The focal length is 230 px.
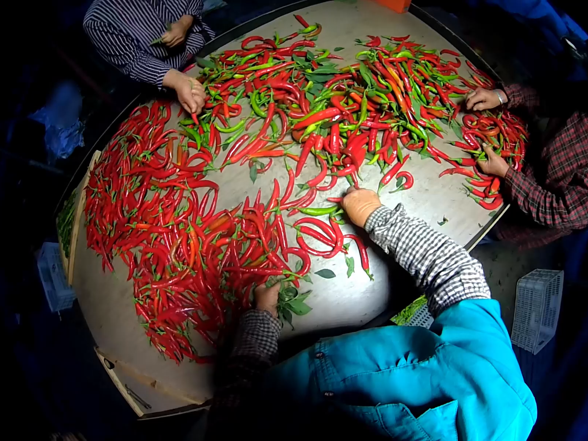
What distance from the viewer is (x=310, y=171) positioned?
23.73 inches

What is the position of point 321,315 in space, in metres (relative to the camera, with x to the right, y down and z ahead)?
(0.070, 0.247, 0.552)

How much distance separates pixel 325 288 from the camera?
0.562m

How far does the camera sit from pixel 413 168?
559 mm

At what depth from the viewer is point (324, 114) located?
1.705 ft

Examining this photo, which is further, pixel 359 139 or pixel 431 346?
pixel 359 139

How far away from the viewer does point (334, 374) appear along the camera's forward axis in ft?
0.742

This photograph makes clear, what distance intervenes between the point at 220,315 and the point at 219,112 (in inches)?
24.04

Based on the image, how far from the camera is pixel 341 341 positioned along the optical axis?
0.295m

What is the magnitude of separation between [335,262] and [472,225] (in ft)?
1.388

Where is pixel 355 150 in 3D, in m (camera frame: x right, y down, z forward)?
(0.152, -0.176, 0.531)

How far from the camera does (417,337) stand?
9.46 inches

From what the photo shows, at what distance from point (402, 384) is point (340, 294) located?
38.1 cm

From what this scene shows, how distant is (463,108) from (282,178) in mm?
656

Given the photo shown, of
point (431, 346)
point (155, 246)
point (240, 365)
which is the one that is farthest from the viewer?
point (155, 246)

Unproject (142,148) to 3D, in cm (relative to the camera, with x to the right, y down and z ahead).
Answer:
(-54.2, -25.2, 64.2)

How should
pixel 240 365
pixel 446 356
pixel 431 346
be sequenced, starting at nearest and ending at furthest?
pixel 446 356 → pixel 431 346 → pixel 240 365

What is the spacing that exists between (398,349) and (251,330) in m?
0.293

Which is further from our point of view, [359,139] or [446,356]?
[359,139]

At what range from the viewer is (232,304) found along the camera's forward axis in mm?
563

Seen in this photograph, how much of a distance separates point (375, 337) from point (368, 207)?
0.852 feet

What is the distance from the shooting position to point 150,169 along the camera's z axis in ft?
2.144
